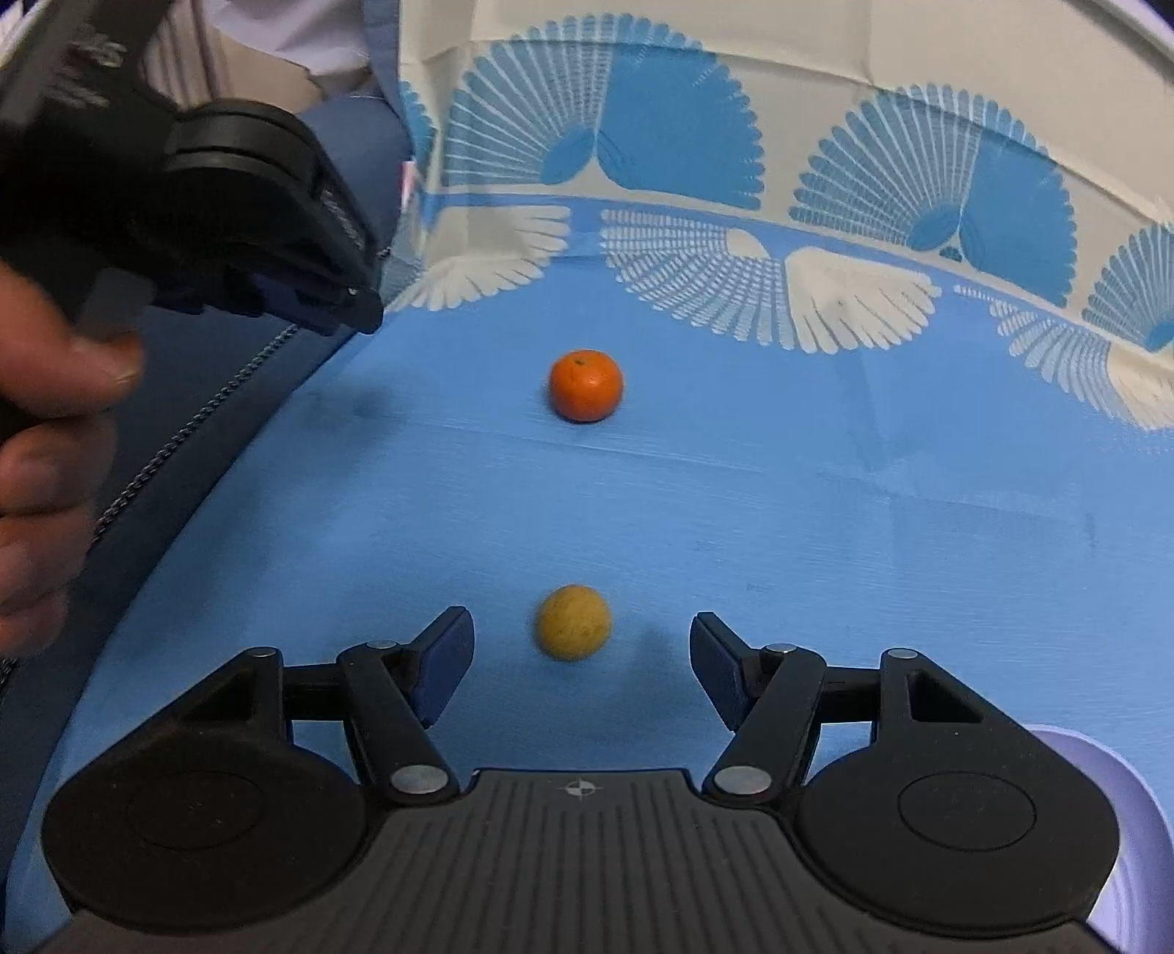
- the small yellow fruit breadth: 3 cm
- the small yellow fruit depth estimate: 19 cm
